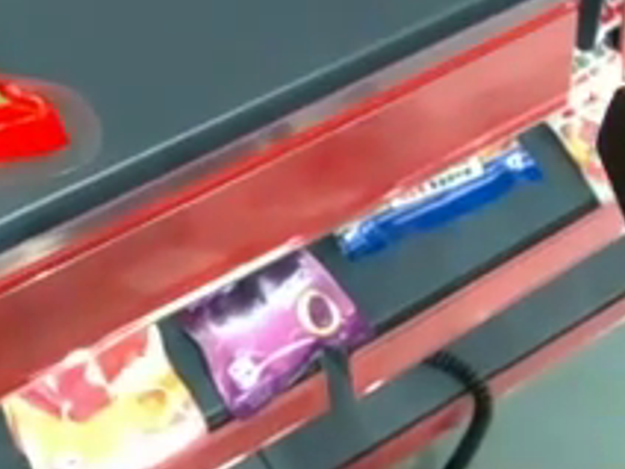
Report the depth value at the spot at pixel 564,181. -> 74.2cm
Report the depth value at the spot at pixel 249,210. -> 26.6cm
Using depth, how far is the spot at pixel 508,222 from the spot at pixel 564,181? -> 5.8cm
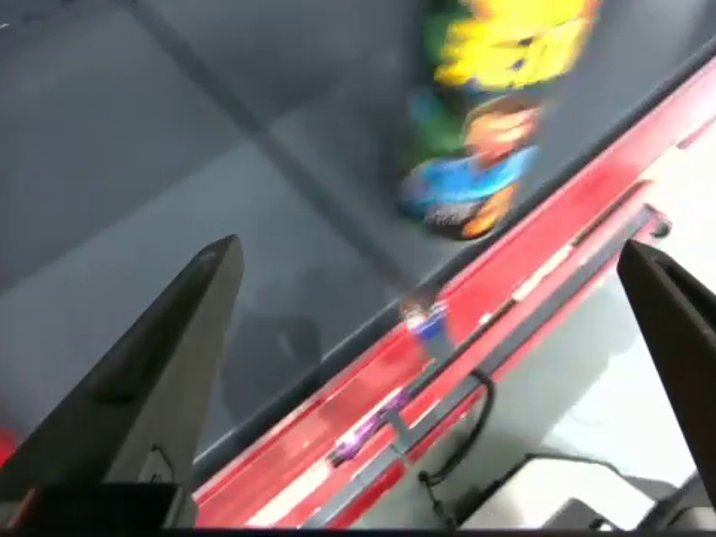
Report the depth value at the spot at pixel 145,419. -> 7.7cm
Report the depth value at the spot at pixel 542,442. -> 107.1cm
Using depth, how far is the spot at pixel 503,424 from the spot at pixel 181,214? -> 98.4cm
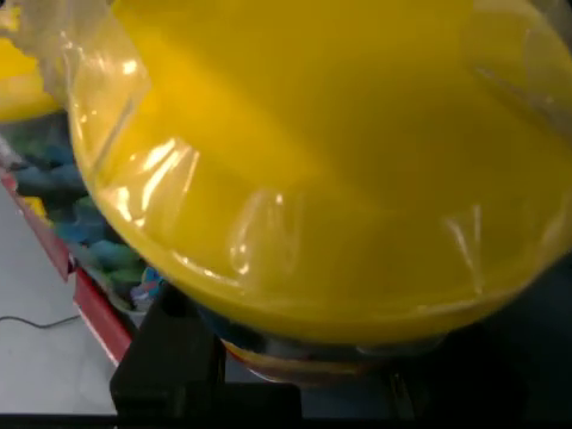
Report the depth value at the spot at pixel 554,314. -> 32.0cm
Report the depth value at the spot at pixel 570,323. -> 31.6cm
Using depth, how far is the spot at pixel 75,406 from the spot at pixel 560,391? -> 116.9cm
